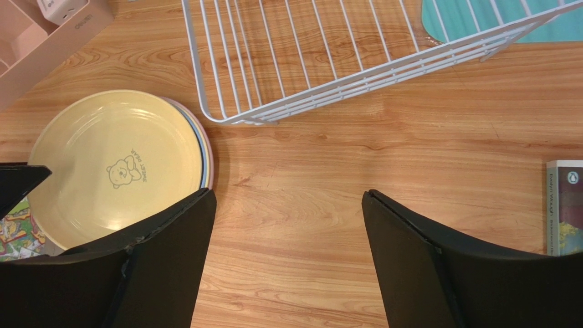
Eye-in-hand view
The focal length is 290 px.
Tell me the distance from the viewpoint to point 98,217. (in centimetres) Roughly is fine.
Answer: 37
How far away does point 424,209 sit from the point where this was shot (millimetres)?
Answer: 308
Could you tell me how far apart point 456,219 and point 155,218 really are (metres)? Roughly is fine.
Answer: 0.30
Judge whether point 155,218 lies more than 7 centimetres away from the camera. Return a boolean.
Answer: true
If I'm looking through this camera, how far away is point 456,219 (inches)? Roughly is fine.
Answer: 12
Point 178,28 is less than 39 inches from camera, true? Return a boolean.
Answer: true
